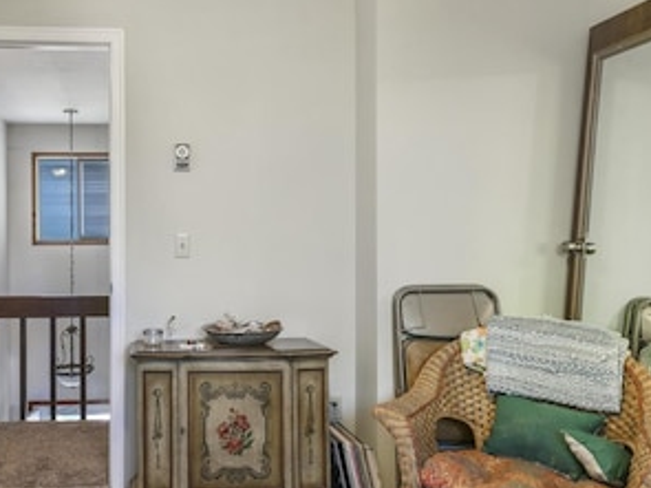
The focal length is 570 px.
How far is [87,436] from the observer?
3319 millimetres

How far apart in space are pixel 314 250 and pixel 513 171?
3.13 feet

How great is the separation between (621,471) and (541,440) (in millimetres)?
230

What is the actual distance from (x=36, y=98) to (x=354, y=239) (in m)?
3.25

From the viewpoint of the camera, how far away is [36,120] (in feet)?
17.4

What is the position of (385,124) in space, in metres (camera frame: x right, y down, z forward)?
(0.23, -0.54, 2.75)

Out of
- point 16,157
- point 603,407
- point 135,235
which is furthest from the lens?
point 16,157

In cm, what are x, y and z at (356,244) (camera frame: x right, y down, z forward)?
(12, 0, 298)

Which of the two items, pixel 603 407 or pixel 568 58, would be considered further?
pixel 568 58

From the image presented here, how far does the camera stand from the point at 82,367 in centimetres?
349

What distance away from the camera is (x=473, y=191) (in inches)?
112

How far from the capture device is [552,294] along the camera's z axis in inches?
116

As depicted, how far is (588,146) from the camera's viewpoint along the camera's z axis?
112 inches

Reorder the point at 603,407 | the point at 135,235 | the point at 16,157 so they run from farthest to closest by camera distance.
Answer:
1. the point at 16,157
2. the point at 135,235
3. the point at 603,407

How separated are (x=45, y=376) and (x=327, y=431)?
14.6ft

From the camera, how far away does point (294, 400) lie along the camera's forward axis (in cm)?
243

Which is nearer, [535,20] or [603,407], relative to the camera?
[603,407]

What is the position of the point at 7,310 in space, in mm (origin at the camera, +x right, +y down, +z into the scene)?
(-2250, 472, 3630)

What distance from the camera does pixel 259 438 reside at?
94.2 inches

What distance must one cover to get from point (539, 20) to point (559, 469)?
1.94m

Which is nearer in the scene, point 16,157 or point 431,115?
point 431,115

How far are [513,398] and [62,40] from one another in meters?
2.44

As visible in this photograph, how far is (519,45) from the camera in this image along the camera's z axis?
292 cm
